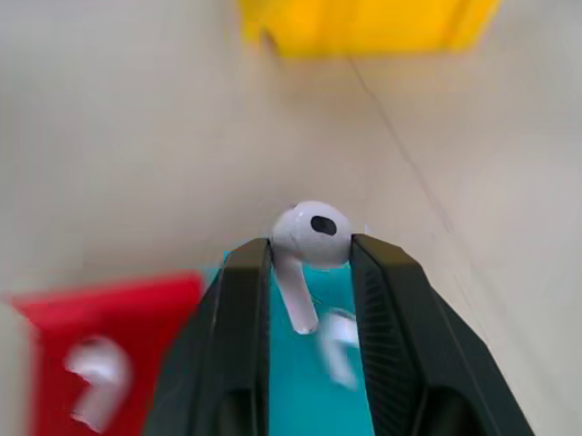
Distance of point [512, 336] relative to the earbuds at [312, 233]?
a) 8.4 cm b) 16.9 cm
b) 16.9 cm

How far away from the viewer does the earbuds at [312, 233] sit?
a) 2.3 cm b) 4.7 cm c) 9.5 cm d) 19.1 cm
c) 9.5 cm

depth from camera for point [380, 150]
a) 57.3 cm b) 19.7 cm c) 40.1 cm d) 28.1 cm
d) 28.1 cm

What's the distance between point [422, 274] and point [467, 269]?
a) 72.9 cm b) 18.0 cm c) 28.7 cm d) 45.7 cm
b) 18.0 cm

What is the true 3D distance from point [367, 131] to point [294, 304]?
a) 43.2 cm b) 90.8 cm c) 20.6 cm
c) 20.6 cm

What is the distance between the camera and point [367, 131]?
a) 73.1 cm b) 28.9 cm c) 45.9 cm
b) 28.9 cm

